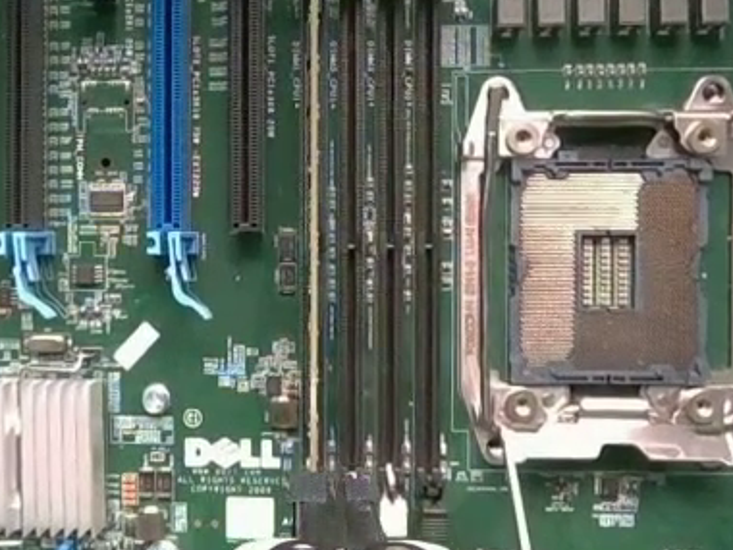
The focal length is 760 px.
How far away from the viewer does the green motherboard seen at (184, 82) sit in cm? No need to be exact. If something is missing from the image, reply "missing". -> 20 centimetres.
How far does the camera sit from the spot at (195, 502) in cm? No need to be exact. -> 21 centimetres.
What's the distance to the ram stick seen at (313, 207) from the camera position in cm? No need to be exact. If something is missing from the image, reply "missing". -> 18 centimetres.
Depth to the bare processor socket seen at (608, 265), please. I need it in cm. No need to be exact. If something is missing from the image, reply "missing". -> 21 centimetres.
